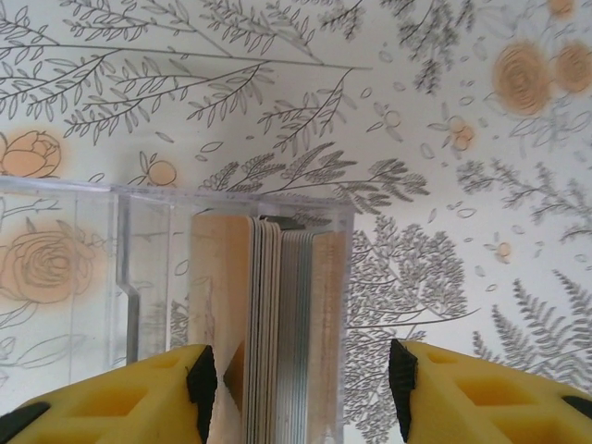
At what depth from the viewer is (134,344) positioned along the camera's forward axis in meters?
0.139

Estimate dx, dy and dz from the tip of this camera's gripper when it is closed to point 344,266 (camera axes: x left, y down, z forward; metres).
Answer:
(-0.020, -0.015, 0.073)

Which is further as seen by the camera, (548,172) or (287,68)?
(548,172)

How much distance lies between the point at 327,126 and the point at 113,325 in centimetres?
12.0

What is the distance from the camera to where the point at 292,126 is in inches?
6.21

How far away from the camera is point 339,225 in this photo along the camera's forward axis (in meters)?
0.165

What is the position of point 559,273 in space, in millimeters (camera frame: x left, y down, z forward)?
(-151, 30, 206)

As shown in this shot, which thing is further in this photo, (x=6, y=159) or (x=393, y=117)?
(x=393, y=117)

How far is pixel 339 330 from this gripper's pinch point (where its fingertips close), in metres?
0.073

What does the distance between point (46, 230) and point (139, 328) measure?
4.9 centimetres

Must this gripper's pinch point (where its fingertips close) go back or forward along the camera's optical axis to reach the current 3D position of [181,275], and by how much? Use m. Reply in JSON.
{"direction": "forward", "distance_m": 0.052}

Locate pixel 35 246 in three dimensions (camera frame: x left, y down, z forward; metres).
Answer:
(0.095, 0.009, 0.129)

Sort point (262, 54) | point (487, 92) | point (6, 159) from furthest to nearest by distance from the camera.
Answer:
point (487, 92)
point (262, 54)
point (6, 159)

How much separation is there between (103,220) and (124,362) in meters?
0.055

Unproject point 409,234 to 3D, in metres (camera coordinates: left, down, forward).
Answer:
(-0.054, 0.006, 0.176)

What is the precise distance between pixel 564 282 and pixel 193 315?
0.207 meters

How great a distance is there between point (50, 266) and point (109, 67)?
0.077m

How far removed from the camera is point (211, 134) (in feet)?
0.483

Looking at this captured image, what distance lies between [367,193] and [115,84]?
0.114m

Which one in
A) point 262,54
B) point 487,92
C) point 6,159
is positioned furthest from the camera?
point 487,92

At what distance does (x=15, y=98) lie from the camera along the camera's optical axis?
0.127m

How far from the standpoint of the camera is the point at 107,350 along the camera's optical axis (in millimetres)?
137

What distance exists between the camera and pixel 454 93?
0.600 ft

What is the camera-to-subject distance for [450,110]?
0.598 ft

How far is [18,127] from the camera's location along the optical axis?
12.7 cm

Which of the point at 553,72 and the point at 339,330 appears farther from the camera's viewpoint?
the point at 553,72

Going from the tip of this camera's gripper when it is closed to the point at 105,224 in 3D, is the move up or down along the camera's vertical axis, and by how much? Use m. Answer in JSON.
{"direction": "up", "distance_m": 0.035}
